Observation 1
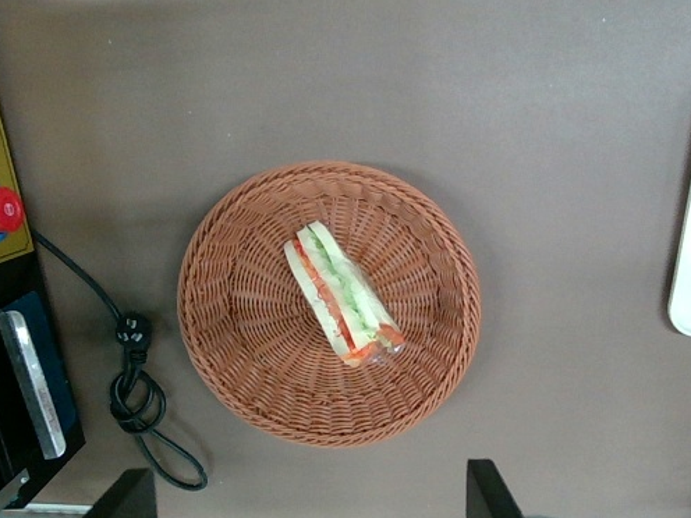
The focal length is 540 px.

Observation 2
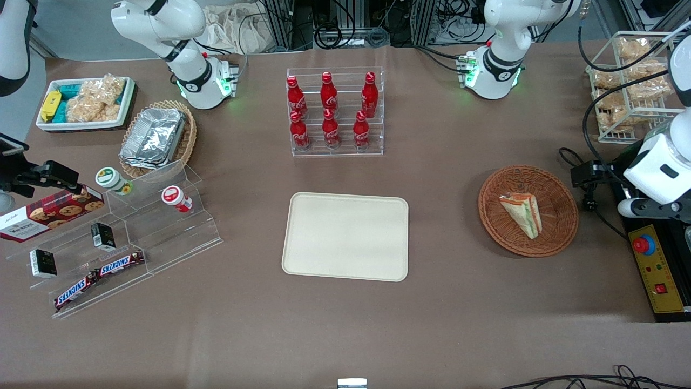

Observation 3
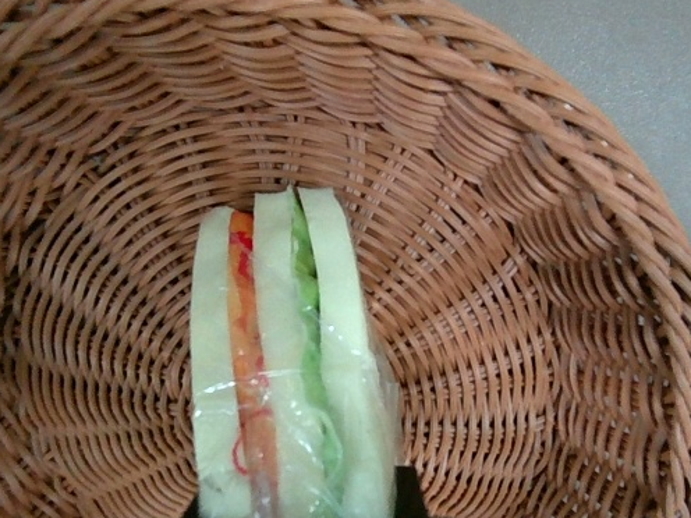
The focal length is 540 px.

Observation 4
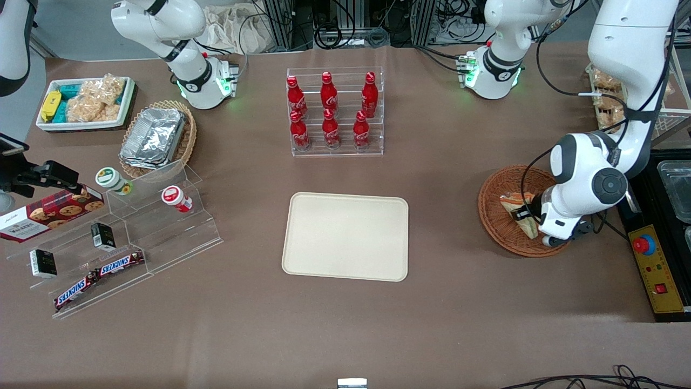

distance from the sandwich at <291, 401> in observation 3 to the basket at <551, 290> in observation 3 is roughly 10 cm
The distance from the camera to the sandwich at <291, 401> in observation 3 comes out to 13 cm.
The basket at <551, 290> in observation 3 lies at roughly 19 cm from the camera.
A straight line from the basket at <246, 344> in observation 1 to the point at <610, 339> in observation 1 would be 40 cm long.
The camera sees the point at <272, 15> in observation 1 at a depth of 52 cm.
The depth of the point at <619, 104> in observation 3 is 18 cm.
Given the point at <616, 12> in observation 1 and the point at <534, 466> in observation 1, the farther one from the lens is the point at <534, 466> in observation 1.
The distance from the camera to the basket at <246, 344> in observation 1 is 58 cm.
